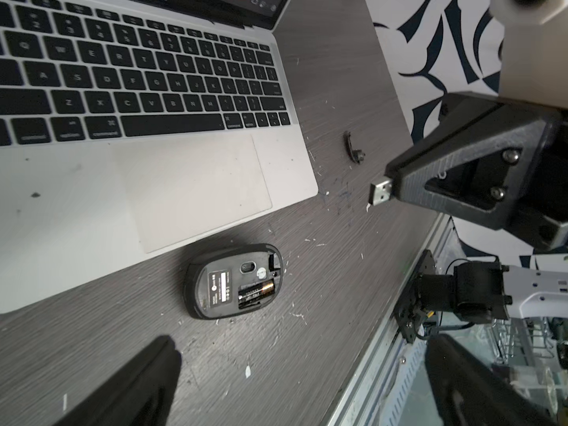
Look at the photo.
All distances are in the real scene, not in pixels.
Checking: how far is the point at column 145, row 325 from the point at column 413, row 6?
Roughly 0.769 m.
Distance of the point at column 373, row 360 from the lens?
Close to 0.400 m.
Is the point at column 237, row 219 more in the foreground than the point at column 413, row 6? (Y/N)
Y.
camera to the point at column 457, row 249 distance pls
0.701 m, roughly.
